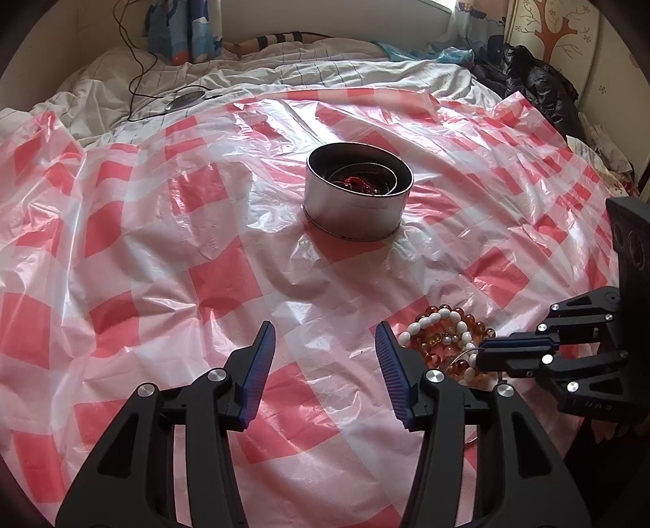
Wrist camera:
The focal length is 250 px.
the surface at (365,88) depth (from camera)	41 centimetres.
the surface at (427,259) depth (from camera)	21 centimetres.
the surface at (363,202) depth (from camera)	18 centimetres.
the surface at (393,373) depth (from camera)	9 centimetres.
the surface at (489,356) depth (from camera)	13 centimetres.
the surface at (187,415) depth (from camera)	6 centimetres.
